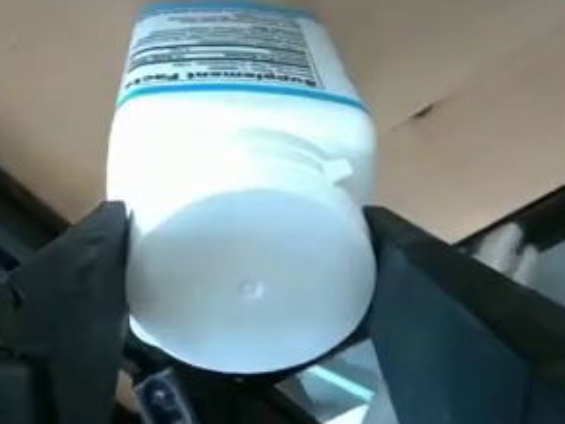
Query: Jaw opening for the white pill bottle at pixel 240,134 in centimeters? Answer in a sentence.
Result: The true width of the white pill bottle at pixel 240,134 is 4.6cm.
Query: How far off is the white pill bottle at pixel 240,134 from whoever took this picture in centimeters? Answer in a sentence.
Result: The image puts the white pill bottle at pixel 240,134 at a depth of 10.0cm.
